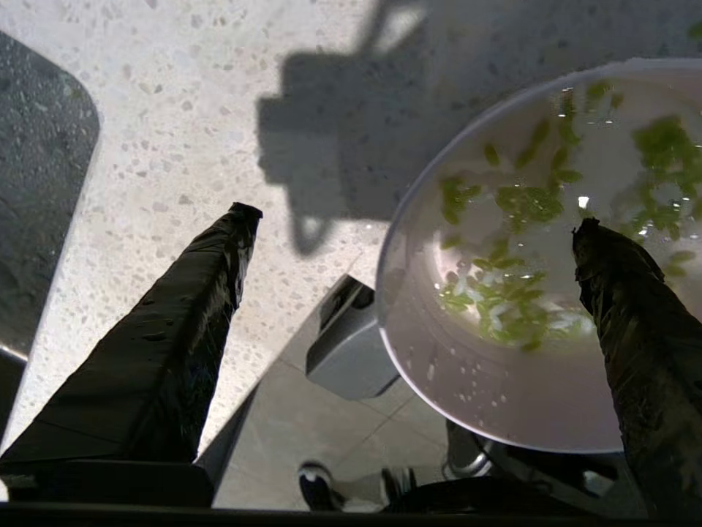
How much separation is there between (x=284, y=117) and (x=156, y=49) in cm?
4.4

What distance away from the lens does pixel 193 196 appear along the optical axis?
0.592ft

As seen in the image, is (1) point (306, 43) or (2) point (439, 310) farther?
(2) point (439, 310)

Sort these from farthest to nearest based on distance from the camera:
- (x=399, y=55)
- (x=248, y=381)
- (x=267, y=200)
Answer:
(x=248, y=381) → (x=267, y=200) → (x=399, y=55)

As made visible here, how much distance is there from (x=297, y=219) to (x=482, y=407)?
0.10 meters

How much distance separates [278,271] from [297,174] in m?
0.04

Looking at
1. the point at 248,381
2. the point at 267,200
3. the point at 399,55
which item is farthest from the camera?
the point at 248,381

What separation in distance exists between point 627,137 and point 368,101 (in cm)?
8.2

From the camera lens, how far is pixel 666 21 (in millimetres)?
129

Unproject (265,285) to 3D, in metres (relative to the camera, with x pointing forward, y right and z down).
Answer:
(0.201, -0.036, 0.009)

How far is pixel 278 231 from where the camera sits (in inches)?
7.27

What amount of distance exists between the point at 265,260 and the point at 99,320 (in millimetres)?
94

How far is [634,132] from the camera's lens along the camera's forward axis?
0.475ft

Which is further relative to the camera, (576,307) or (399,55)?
(576,307)

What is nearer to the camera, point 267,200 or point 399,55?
point 399,55

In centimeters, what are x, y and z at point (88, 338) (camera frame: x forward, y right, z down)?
(23.4, -12.8, 3.7)

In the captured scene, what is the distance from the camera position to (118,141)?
0.17 m

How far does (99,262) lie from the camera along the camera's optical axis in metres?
0.21

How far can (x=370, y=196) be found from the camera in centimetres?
17.2

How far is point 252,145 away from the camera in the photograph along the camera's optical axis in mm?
166

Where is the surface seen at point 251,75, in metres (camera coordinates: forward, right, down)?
(0.152, -0.032, -0.060)

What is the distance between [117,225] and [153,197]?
23 millimetres

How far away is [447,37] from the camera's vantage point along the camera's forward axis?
0.14 meters
